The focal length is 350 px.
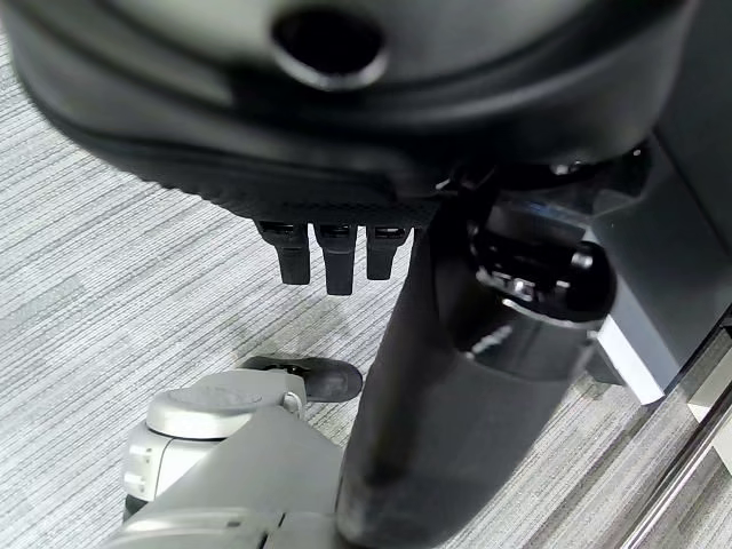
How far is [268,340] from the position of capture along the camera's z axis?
1.882 feet

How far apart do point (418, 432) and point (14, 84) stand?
0.799m

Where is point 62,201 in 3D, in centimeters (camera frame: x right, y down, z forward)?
(-48.3, -12.9, 52.2)

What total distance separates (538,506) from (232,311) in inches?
25.94

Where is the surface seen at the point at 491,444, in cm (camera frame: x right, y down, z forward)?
(2.3, 3.4, 7.5)

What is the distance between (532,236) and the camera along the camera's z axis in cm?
6.7

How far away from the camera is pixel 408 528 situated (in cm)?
9.1

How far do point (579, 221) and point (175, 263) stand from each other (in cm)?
60.9

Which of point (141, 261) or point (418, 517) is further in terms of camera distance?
point (141, 261)

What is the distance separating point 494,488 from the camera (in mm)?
85

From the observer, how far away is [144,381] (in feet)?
1.738

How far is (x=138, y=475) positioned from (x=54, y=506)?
434 millimetres

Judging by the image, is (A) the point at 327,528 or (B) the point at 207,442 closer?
(A) the point at 327,528

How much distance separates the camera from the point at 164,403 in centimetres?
26.2

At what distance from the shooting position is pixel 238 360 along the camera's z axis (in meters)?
0.561

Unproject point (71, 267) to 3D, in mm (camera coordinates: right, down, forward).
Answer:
(-465, -30, 519)

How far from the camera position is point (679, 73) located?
527 mm

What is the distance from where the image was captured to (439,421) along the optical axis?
74 millimetres

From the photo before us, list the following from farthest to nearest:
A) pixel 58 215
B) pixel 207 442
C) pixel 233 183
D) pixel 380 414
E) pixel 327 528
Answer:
pixel 58 215 → pixel 207 442 → pixel 327 528 → pixel 380 414 → pixel 233 183

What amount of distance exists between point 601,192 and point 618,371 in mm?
582

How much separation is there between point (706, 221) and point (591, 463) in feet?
1.607

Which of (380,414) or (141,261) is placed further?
(141,261)

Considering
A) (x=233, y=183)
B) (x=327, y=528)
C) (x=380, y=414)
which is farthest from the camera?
(x=327, y=528)
